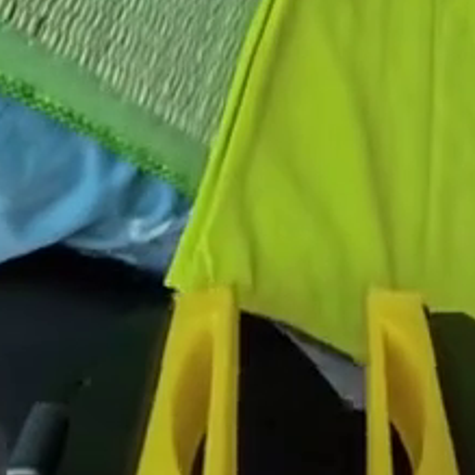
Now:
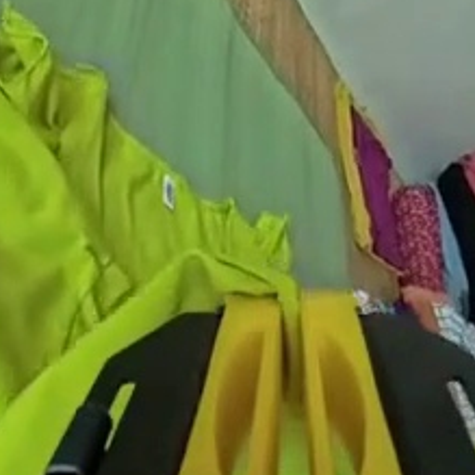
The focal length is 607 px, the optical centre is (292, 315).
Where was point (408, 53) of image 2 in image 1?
out of view
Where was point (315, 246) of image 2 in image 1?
out of view
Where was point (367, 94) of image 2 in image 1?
out of view
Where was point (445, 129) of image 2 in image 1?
out of view
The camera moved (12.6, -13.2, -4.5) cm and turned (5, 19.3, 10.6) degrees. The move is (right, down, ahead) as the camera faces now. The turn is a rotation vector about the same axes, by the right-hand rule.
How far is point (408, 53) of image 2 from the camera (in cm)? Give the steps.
Same point in image 1: out of view, so can't triangulate
Depth by eye ≈ 145.7 cm
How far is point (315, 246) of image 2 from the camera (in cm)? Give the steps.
Same point in image 1: out of view, so can't triangulate
Depth by eye ≈ 112.8 cm
